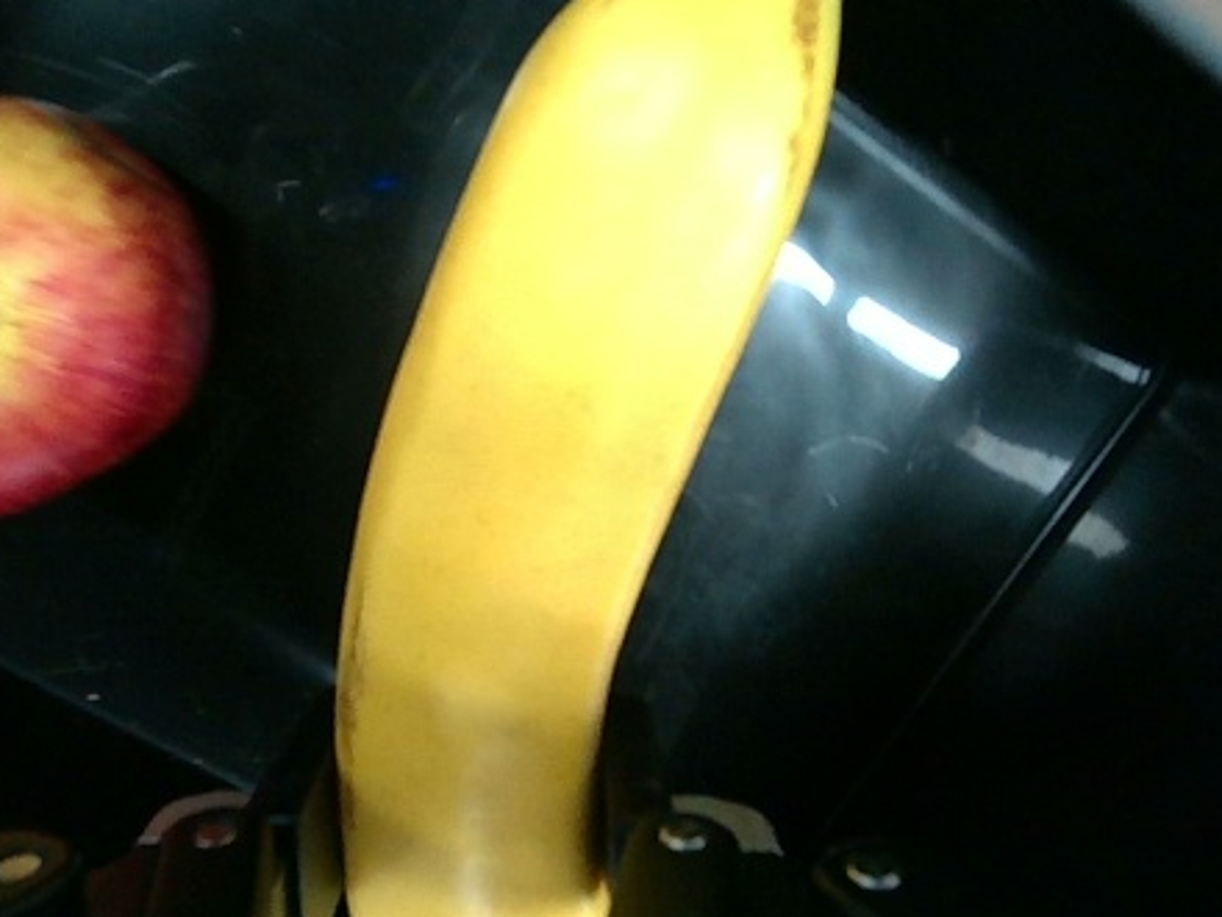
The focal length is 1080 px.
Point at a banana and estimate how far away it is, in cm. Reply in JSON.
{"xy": [637, 184], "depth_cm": 10.9}
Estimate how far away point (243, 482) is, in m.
0.25
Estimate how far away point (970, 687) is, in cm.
27.1
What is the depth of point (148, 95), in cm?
22.9
